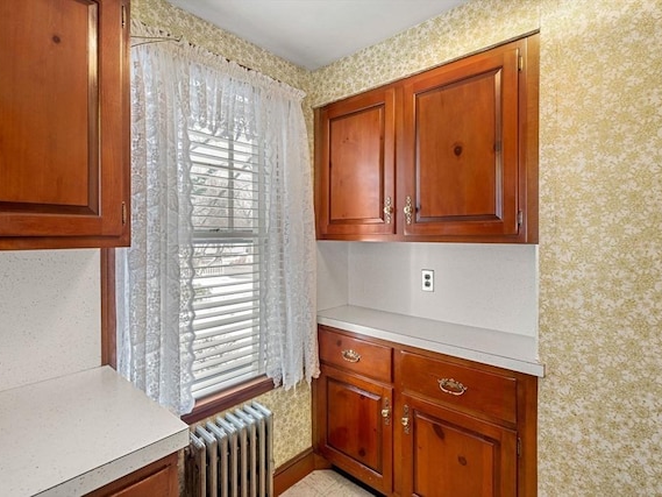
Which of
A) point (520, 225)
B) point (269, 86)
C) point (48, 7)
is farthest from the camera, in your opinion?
point (269, 86)

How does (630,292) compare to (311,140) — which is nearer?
(630,292)

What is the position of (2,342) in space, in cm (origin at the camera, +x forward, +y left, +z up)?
(113, 104, -30)

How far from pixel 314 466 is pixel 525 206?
1924 mm

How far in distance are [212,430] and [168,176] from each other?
114 cm

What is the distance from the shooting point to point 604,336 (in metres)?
1.19

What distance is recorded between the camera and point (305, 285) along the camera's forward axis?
2.02m

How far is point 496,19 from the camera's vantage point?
1434mm

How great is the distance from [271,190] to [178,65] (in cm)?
68

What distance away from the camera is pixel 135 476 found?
32.5 inches

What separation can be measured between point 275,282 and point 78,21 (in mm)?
1285

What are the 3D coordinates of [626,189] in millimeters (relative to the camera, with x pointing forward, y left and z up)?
(1141, -973, 196)

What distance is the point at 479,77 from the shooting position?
59.1 inches

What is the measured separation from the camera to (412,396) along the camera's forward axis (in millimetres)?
1713

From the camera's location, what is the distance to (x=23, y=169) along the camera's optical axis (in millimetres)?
890

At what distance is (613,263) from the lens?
1.17 meters

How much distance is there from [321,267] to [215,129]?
1.06 meters

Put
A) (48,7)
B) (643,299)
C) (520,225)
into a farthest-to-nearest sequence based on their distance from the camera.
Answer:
(520,225), (643,299), (48,7)

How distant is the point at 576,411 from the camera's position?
125 centimetres

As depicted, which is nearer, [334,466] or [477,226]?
[477,226]

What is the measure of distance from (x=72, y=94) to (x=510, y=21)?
1559mm

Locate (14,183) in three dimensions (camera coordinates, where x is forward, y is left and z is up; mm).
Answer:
(876, 777, 161)

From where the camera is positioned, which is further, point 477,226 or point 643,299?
point 477,226
